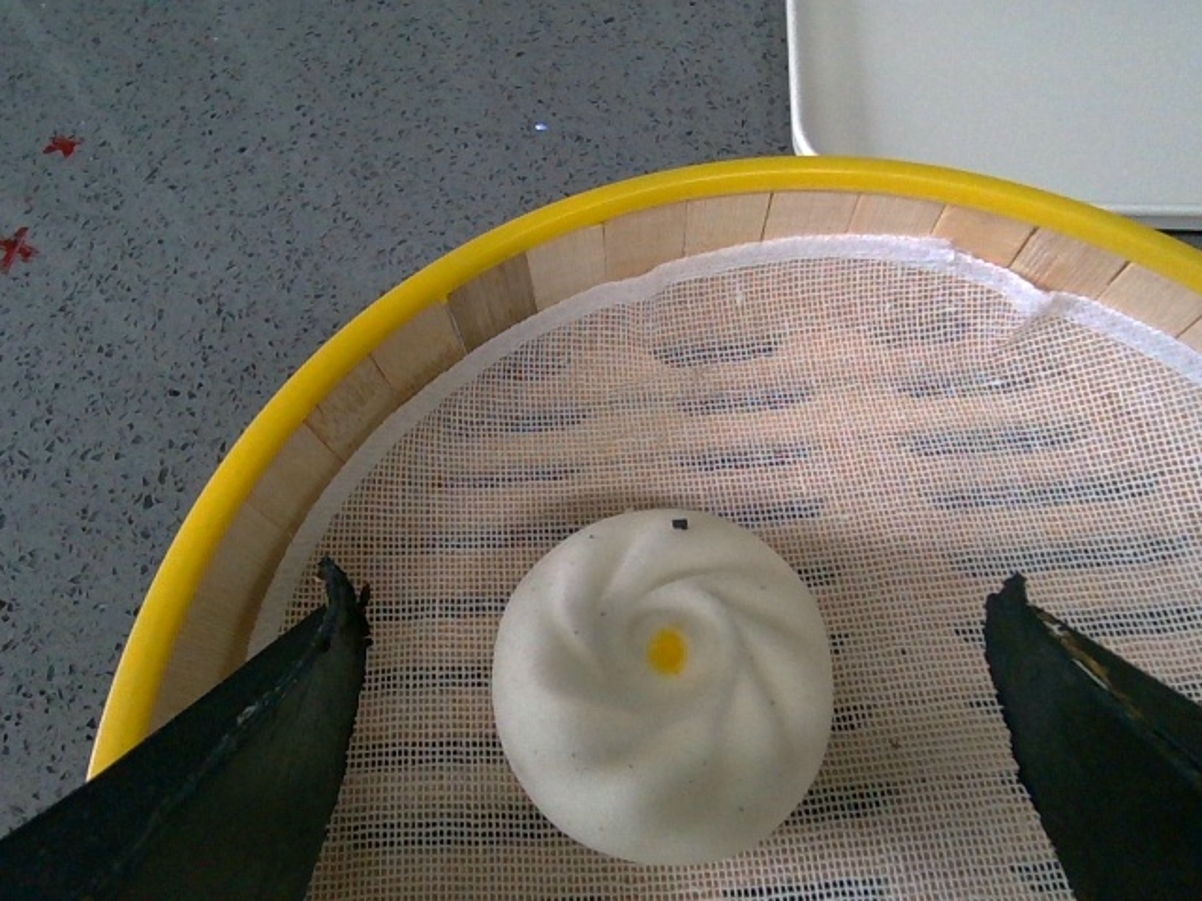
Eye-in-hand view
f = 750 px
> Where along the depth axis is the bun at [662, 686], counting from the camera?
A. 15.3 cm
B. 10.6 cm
B.
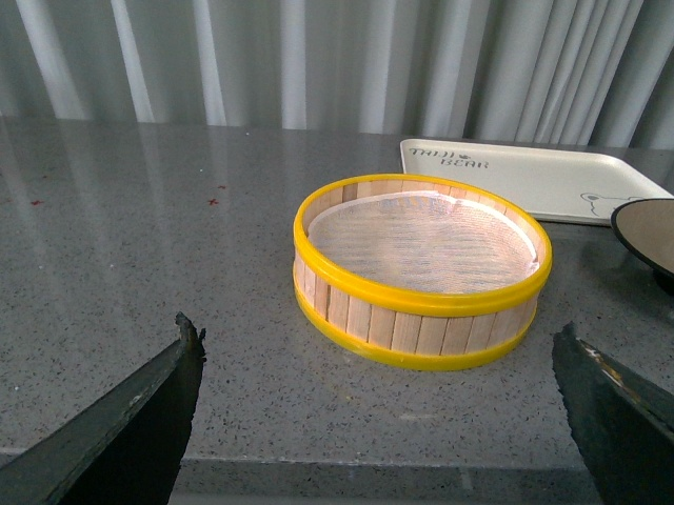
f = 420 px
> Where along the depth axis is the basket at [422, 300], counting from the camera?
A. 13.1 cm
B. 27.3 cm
B.
